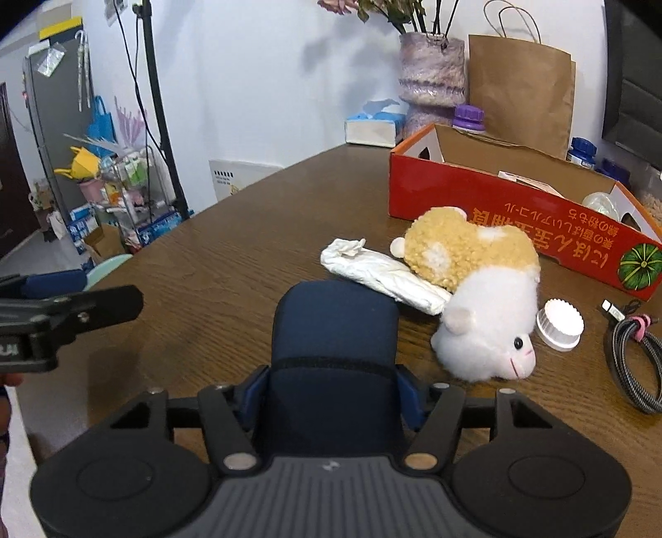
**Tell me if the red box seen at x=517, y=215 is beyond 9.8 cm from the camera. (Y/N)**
Y.

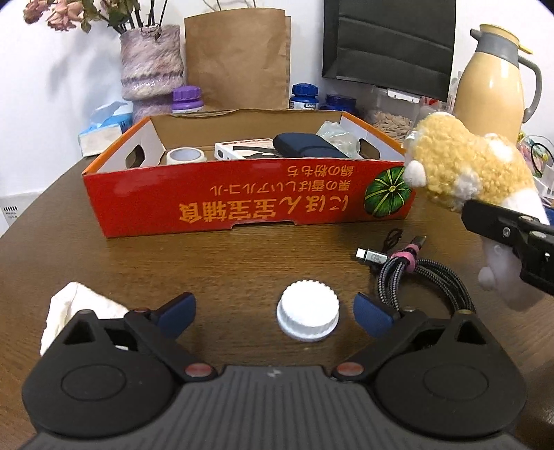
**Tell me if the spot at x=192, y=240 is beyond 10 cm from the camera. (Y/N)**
Y.

